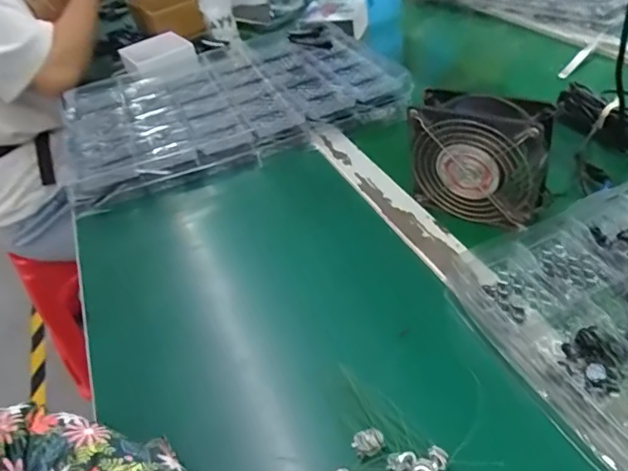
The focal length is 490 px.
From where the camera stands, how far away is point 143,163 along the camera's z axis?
23.40 inches

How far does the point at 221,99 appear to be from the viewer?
71.7 cm

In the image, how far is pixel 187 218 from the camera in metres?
0.619

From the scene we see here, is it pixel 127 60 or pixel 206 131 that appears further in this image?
pixel 127 60

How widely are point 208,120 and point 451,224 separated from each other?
36.1cm

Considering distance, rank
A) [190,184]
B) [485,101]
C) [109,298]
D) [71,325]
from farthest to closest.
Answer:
1. [71,325]
2. [109,298]
3. [190,184]
4. [485,101]

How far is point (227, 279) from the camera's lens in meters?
0.695

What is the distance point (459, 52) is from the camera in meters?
1.050

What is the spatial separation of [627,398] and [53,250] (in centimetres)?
100.9

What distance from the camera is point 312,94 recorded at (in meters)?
0.686

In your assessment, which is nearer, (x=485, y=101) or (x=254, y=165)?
(x=485, y=101)

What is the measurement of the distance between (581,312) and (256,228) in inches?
15.97

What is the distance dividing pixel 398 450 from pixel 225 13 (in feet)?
3.030

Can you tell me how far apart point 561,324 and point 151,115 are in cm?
57.7

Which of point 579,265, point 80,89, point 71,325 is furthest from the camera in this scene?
point 71,325

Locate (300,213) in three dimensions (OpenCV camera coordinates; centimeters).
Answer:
(-1.7, -2.9, 64.6)

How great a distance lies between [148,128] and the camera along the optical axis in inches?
26.49

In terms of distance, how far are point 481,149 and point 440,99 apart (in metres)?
0.072

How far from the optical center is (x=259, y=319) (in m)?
0.733

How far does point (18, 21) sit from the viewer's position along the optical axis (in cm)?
80.0

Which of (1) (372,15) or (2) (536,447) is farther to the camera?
(1) (372,15)

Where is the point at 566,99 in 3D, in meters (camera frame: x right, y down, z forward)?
(0.313, -0.169, 0.609)

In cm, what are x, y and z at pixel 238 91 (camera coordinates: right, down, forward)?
(-11.2, -21.4, 73.5)
